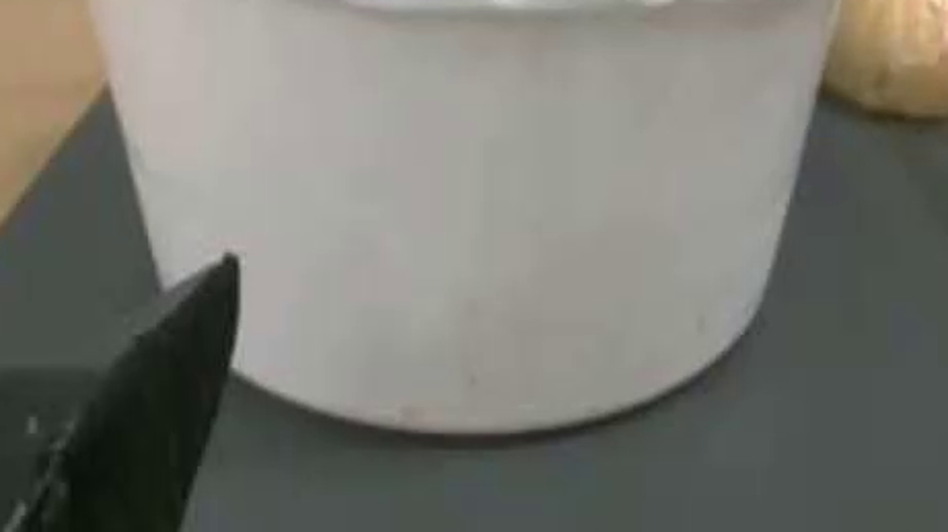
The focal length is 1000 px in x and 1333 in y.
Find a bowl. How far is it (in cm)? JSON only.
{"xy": [461, 114], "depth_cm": 20.0}
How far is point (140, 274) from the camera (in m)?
0.30
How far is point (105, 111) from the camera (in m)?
0.39
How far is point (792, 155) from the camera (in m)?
0.26
